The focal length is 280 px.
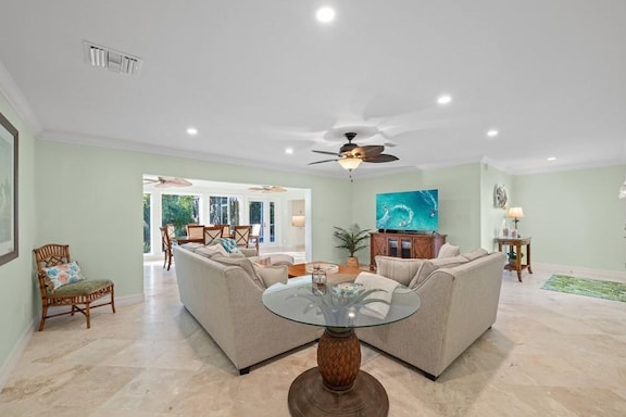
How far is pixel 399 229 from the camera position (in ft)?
19.7

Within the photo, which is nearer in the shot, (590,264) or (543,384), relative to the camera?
(543,384)

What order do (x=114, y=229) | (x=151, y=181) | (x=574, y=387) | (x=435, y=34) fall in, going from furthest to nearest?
(x=151, y=181)
(x=114, y=229)
(x=574, y=387)
(x=435, y=34)

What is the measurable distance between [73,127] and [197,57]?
2509 mm

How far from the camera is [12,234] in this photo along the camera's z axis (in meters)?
2.39

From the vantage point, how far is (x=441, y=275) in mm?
2028

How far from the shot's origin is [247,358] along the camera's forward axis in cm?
219

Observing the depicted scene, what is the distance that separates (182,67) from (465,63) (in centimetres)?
200

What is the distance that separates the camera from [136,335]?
9.51 feet

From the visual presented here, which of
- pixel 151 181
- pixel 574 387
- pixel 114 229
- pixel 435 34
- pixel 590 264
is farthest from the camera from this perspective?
pixel 151 181

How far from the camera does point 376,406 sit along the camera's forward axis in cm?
173

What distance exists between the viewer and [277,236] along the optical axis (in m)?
10.6

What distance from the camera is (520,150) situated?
4.46m

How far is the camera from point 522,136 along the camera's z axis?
12.2ft

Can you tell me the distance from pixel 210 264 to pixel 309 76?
175cm

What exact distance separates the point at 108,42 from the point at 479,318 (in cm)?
361

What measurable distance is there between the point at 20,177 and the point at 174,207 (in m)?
6.00

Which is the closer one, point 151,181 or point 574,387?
point 574,387

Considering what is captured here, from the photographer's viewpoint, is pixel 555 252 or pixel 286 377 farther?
pixel 555 252

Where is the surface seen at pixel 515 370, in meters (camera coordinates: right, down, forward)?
(1.63, 1.31, 2.20)

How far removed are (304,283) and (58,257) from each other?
311 cm

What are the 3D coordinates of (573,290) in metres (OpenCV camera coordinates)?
(4.16, 1.32, 4.39)

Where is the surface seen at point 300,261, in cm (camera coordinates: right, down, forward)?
(-34, 146, 764)
